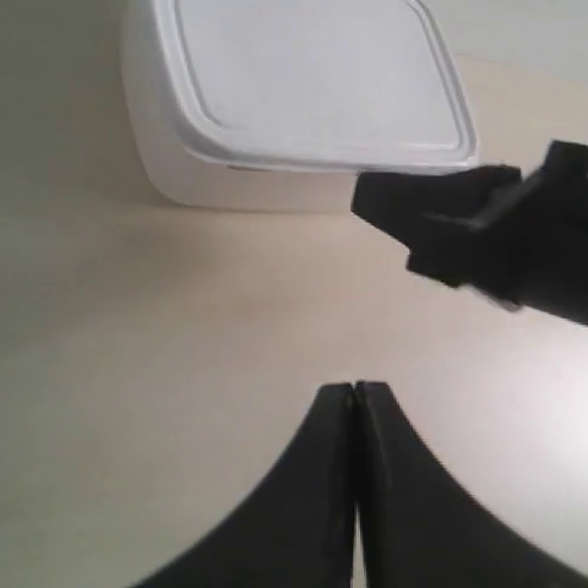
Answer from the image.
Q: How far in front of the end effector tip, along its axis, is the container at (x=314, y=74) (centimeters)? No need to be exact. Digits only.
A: 22
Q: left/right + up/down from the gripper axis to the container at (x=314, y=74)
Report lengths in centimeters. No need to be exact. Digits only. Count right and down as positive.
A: -2, -6
